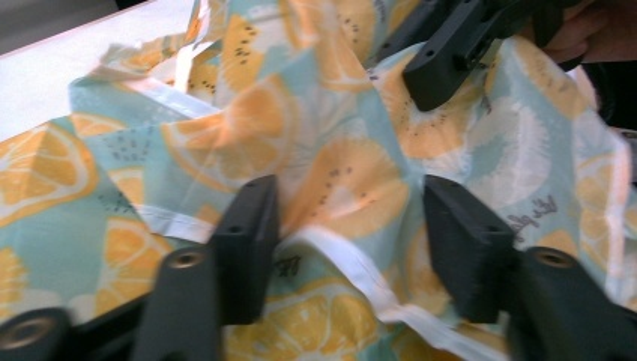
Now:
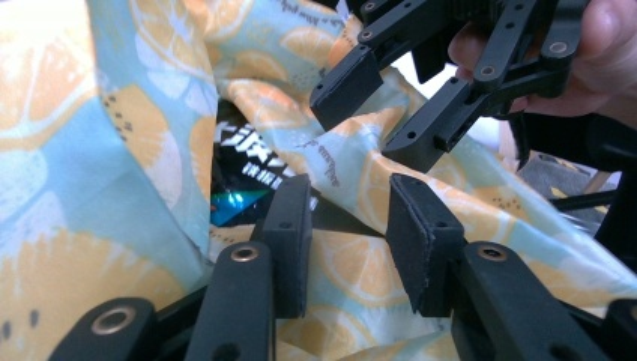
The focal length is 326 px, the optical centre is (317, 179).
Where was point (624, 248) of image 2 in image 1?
out of view
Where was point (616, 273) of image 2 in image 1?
out of view
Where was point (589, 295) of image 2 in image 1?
out of view
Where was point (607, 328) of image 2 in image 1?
on the gripper
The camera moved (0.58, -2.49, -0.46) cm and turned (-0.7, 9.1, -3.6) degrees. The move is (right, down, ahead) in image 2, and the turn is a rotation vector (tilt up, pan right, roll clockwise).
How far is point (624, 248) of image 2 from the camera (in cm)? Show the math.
Same point in image 1: out of view, so can't triangulate
Depth ≈ 36.9 cm
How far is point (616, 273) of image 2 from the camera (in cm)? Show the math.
Same point in image 1: out of view, so can't triangulate
Depth ≈ 9.1 cm
